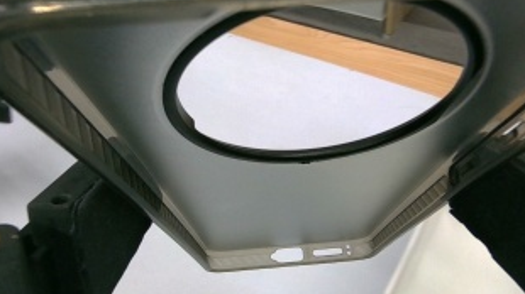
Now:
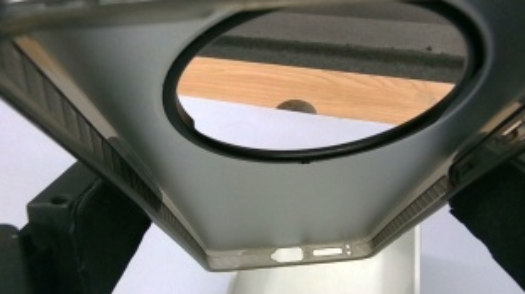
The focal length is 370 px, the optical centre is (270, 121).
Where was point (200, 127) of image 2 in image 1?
[377, 102]
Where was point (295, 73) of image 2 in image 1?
hidden
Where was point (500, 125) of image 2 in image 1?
on the gripper
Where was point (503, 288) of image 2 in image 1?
out of view
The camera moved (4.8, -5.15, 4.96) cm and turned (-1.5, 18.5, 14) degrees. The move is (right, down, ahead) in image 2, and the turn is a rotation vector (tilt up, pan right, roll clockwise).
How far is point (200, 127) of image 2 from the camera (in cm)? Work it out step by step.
In image 1: (377, 102)
Lens distortion: small
With the camera's turn undone = (377, 102) rotated by (1.5, -18.5, -14) degrees = (247, 83)
Shift in x = 247 - 200 = 47 px
Pixels from centre = 247 - 270 = -23 px
Depth = (focal length * move right - pixels from centre * move ahead) / shift = (370 * 4.8 - (-23) * 4.96) / 47 = (1776 - (-114.08)) / 47 = 1890.08 / 47 = 40.2 cm
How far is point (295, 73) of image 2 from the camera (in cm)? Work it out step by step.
In image 1: hidden, so can't triangulate
Depth ~ 46.6 cm
